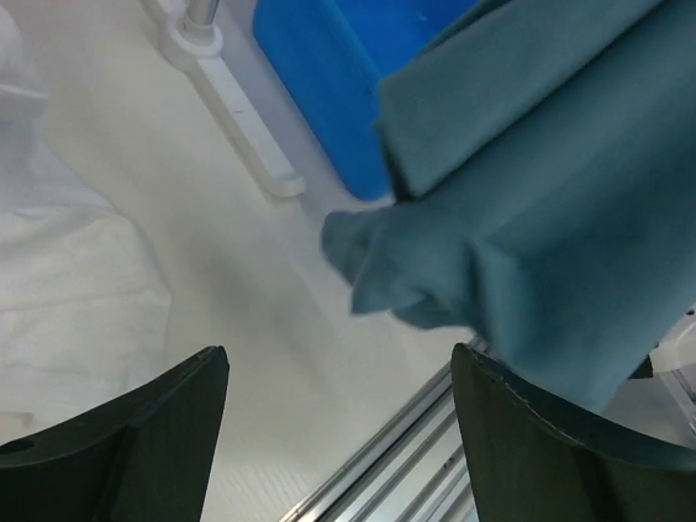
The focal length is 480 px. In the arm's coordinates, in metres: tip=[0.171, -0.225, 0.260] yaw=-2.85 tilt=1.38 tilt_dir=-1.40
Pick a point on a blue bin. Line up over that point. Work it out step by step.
Blue bin: pixel (330, 47)
Spot straight below the gripper: (163, 461)
Error right in the picture ≈ 0.069 m
Error up in the picture ≈ 0.357 m
Picture right, in the arm's axes = (cos(yaw), sin(yaw)) = (cos(-2.85), sin(-2.85)) = (-0.958, -0.287)
Picture up, in the arm's axes = (-sin(yaw), cos(yaw)) = (0.287, -0.958)
Move = error right · picture right + error up · picture up = 0.069 · (-0.958, -0.287) + 0.357 · (0.287, -0.958) = (0.036, -0.362) m
Goal = tip + move = (0.171, -0.225) + (0.036, -0.362) = (0.207, -0.587) m
Length of the move = √(0.036² + (-0.362)²) = 0.364 m
Lined up to begin with (within 0.02 m)? 0.364 ≥ 0.02, so no
